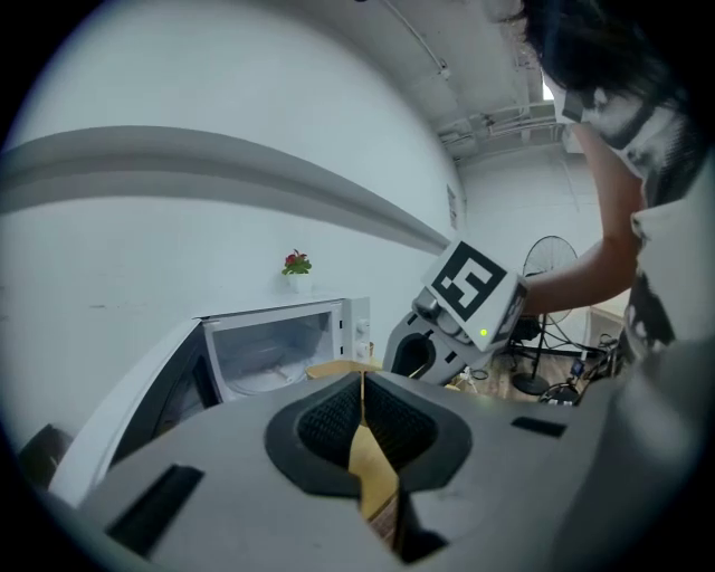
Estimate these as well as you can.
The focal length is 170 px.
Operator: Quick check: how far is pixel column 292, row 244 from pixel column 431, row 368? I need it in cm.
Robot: 69.3 cm
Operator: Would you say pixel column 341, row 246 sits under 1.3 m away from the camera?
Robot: Yes
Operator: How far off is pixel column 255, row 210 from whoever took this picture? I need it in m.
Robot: 0.565 m
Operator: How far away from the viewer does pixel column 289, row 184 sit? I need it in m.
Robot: 0.658 m
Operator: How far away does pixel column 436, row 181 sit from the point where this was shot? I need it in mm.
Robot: 1524 mm
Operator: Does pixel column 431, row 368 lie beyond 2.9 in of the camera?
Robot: Yes
